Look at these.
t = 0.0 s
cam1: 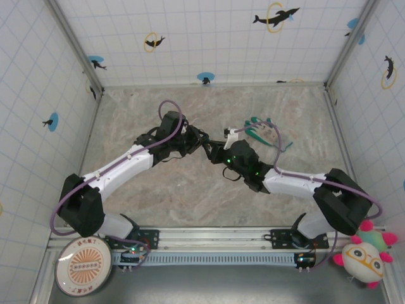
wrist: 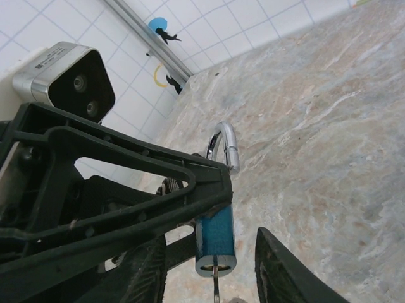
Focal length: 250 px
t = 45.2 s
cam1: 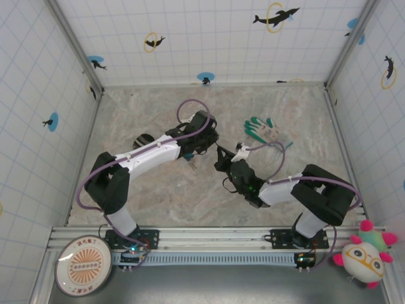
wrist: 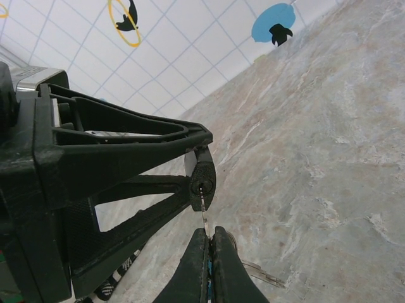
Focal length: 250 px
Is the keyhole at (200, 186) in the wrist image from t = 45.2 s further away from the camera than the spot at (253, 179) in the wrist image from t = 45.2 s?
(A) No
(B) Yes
A
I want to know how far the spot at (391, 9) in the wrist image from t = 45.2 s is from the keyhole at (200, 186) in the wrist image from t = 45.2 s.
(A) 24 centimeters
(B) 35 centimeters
B
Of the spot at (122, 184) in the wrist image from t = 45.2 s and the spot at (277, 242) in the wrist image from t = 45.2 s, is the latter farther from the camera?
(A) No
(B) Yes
B
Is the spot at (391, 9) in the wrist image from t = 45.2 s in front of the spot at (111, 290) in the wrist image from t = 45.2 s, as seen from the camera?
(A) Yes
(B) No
A
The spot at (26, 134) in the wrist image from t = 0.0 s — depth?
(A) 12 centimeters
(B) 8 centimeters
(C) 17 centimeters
B
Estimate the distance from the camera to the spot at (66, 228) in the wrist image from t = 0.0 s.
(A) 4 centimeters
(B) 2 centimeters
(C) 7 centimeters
C
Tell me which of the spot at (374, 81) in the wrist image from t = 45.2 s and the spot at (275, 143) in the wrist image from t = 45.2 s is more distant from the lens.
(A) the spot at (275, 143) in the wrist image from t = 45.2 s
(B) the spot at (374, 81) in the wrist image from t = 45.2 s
A
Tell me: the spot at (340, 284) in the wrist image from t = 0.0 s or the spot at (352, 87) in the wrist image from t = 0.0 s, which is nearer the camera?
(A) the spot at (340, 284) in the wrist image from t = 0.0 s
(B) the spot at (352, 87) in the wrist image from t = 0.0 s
A
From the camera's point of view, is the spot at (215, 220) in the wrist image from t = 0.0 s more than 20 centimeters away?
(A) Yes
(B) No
B
